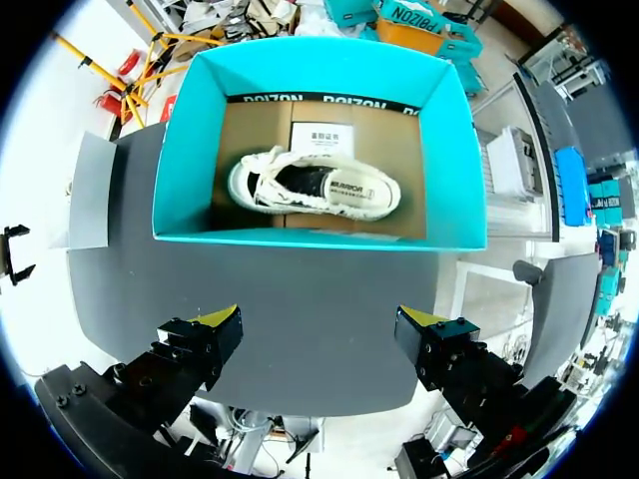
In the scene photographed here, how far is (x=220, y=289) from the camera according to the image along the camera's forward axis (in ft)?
1.147

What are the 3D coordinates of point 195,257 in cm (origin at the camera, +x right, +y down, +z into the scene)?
(-23.5, 4.1, 34.9)

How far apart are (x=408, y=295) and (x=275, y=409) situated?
0.389m

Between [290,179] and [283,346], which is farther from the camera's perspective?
[283,346]

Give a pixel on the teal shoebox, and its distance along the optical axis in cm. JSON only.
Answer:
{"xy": [190, 141], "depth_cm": 24.7}

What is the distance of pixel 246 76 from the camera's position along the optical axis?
0.265m

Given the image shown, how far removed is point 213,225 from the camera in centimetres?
34.1

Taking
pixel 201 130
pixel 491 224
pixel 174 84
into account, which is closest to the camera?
pixel 201 130

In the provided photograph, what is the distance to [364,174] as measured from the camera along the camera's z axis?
297 millimetres

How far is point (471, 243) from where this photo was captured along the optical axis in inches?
8.71

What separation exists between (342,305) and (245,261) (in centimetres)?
18.6

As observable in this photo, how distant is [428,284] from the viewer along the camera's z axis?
35.0 cm

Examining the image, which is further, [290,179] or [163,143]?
[290,179]

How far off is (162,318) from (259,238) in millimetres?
366

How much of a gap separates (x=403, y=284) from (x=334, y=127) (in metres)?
0.309

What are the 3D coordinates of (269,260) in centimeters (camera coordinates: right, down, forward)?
(-8.5, 4.2, 35.0)

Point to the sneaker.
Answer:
[314, 186]

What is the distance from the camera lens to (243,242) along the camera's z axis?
0.192 metres

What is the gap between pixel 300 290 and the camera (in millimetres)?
350
